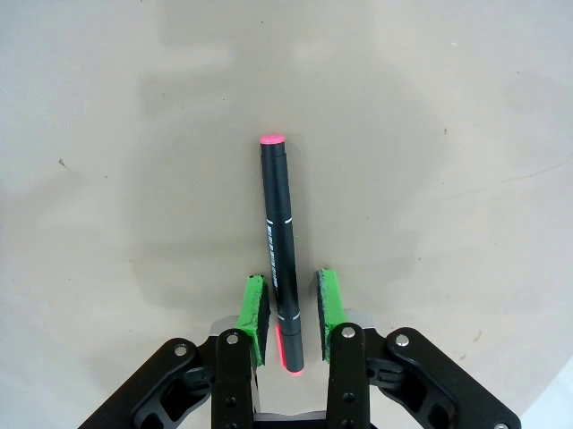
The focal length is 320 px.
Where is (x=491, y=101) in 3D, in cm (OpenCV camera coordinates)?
(9.0, -5.2, 11.6)

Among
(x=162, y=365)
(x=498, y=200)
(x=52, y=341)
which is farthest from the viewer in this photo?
(x=52, y=341)

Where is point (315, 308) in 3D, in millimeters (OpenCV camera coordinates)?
(14, 44, 158)

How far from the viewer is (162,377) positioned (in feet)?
0.266

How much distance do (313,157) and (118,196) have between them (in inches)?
3.20

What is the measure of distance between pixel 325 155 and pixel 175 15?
77 millimetres

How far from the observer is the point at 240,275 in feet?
0.473

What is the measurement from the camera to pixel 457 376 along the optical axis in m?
0.075

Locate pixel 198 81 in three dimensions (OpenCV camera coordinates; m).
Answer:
(-0.032, -0.050, 0.106)

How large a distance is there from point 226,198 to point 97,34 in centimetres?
8.4

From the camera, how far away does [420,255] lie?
0.486 ft

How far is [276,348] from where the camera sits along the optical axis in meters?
0.168

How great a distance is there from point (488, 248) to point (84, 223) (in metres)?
0.201

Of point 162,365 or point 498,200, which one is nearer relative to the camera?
point 162,365

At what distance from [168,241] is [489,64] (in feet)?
0.520

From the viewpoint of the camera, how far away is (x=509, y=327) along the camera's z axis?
0.613 feet

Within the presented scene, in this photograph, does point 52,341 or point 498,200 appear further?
point 52,341

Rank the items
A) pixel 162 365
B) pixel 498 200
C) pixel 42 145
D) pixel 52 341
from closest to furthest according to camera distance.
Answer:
pixel 162 365 → pixel 42 145 → pixel 498 200 → pixel 52 341

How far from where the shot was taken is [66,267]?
136mm

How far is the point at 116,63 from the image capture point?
0.325 feet

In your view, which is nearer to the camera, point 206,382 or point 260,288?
point 206,382

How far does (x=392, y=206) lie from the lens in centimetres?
13.5

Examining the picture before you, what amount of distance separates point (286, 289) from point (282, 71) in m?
0.089
